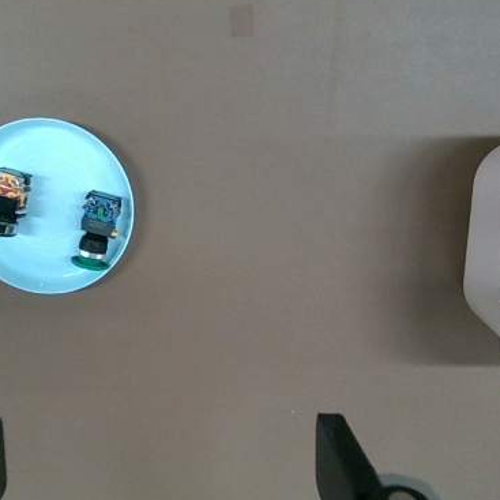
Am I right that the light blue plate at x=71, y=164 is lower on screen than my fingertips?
No

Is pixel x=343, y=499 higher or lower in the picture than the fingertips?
Lower

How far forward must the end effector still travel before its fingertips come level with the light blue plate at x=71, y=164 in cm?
Around 40 cm

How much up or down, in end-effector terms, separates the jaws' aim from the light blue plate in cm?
9 cm up

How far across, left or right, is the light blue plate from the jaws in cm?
12 cm to the left

